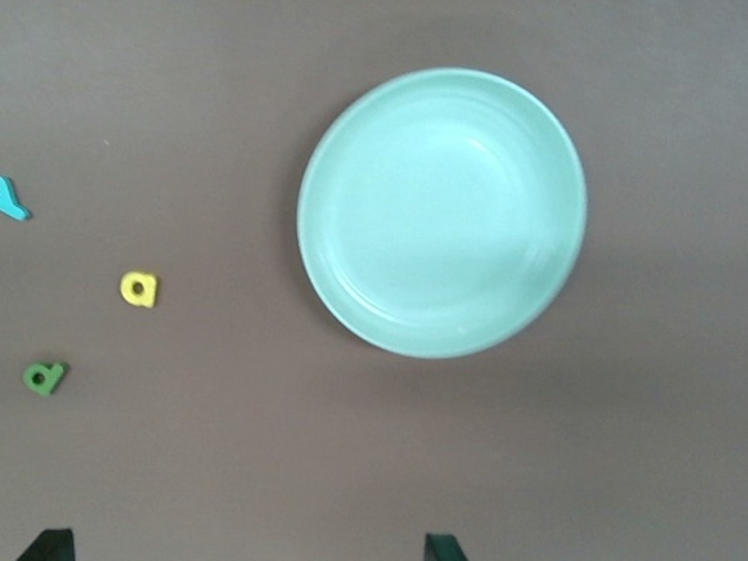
Query: is the blue plate over 10 centimetres wide
Result: yes
Query: Camera-to-blue plate range?
Result: about 43.1 centimetres
